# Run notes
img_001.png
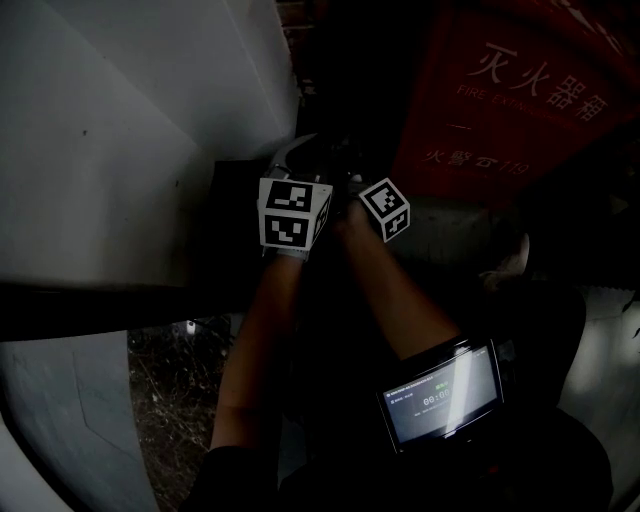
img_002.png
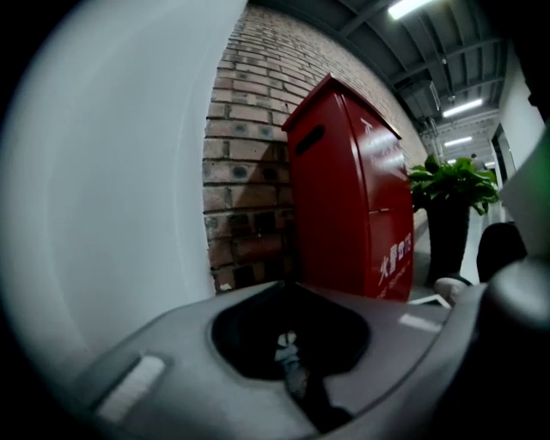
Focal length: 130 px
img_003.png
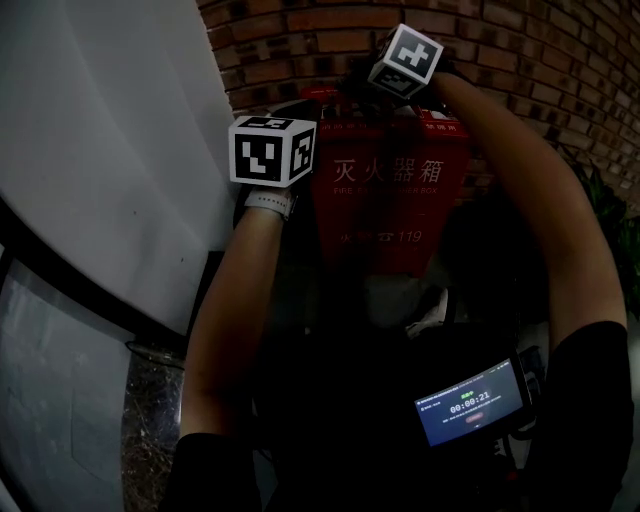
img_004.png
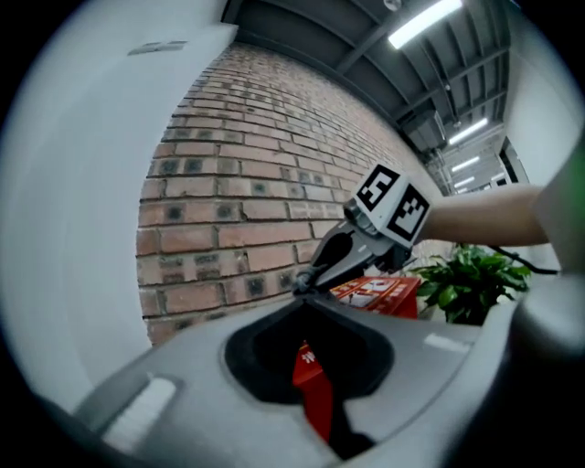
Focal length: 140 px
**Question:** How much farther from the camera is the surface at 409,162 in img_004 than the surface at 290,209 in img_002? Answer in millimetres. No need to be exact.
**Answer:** 1160 mm

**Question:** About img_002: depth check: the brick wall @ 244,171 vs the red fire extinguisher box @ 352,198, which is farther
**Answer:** The brick wall

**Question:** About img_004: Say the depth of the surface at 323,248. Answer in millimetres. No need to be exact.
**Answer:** Approximately 223 mm

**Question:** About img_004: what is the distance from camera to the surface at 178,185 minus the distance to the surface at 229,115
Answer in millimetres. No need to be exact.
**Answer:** Approximately -107 mm

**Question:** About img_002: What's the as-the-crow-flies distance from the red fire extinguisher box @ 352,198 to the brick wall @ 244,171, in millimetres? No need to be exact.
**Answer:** Approximately 242 mm

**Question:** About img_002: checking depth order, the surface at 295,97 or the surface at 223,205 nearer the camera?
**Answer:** The surface at 223,205

